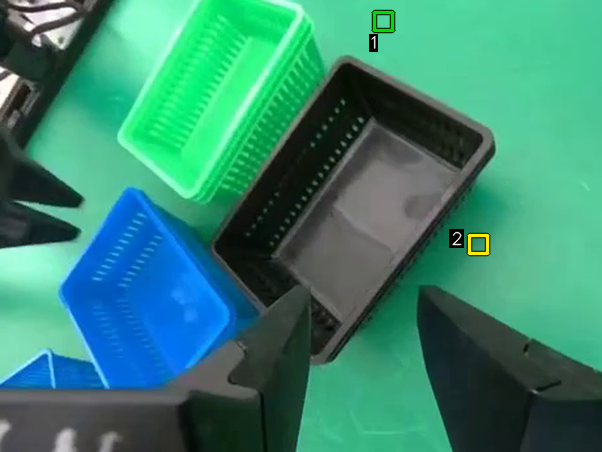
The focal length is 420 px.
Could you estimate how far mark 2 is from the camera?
26 centimetres
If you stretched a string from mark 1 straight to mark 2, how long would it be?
20 centimetres
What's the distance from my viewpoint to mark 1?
34 centimetres
